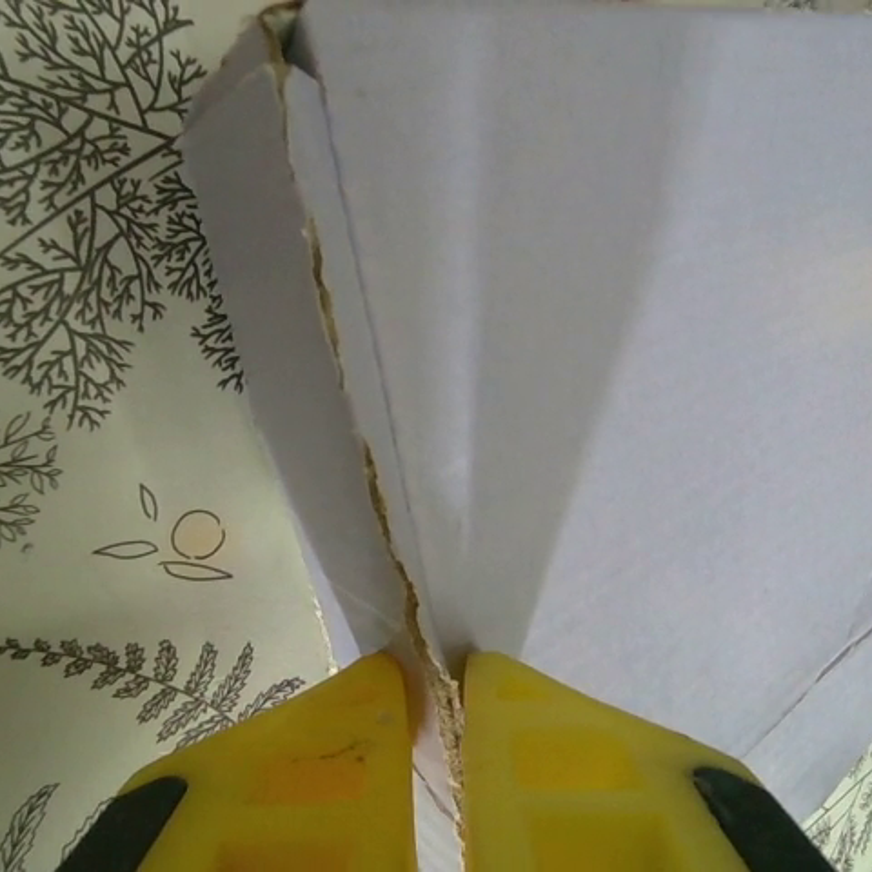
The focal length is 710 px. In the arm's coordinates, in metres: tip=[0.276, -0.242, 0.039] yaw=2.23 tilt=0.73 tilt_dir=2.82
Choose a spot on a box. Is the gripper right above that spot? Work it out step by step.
Box: pixel (656, 364)
Where the gripper would land: (437, 696)
Offset right in the image ≈ 0.045 m
Offset up in the image ≈ 0.043 m
Image right, in the arm's axes = (cos(yaw), sin(yaw)) = (cos(2.23), sin(2.23)) = (-0.612, 0.790)
Image up, in the arm's axes = (-sin(yaw), cos(yaw)) = (-0.790, -0.612)
Move = offset right × image right + offset up × image up = 0.045 × (-0.612, 0.790) + 0.043 × (-0.790, -0.612) = (-0.062, 0.009) m
Target = tip + move = (0.276, -0.242) + (-0.062, 0.009) = (0.214, -0.233) m
Length of the move = √((-0.062)² + 0.009²) = 0.063 m
Lined up (within 0.02 m)? 0.063 ≥ 0.02, so no
